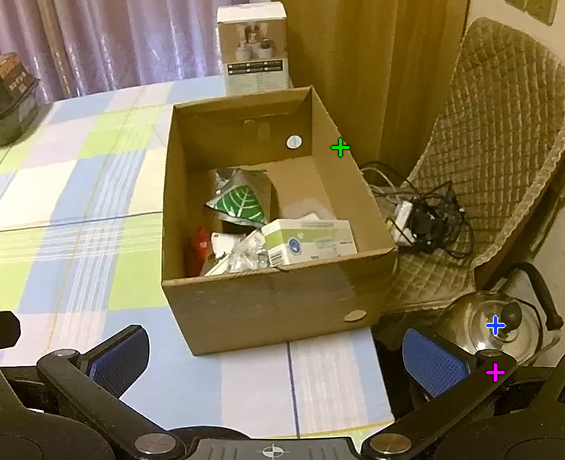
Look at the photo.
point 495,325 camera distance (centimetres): 59
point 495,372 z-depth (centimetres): 8
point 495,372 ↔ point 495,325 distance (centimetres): 61
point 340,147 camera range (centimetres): 48
